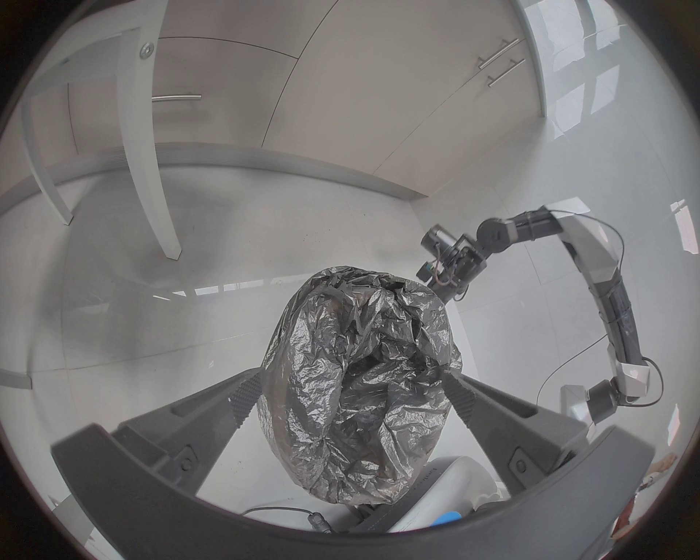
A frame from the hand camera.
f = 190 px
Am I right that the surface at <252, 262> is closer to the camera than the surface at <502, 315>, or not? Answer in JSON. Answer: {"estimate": true}
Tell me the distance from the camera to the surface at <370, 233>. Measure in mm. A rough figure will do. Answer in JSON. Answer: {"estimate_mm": 669}
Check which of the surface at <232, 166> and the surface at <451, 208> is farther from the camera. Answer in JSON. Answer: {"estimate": "surface at <451, 208>"}
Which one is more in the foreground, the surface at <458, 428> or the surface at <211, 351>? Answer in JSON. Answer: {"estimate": "surface at <211, 351>"}
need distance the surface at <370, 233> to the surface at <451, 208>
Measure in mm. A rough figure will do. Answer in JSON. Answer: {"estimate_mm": 480}
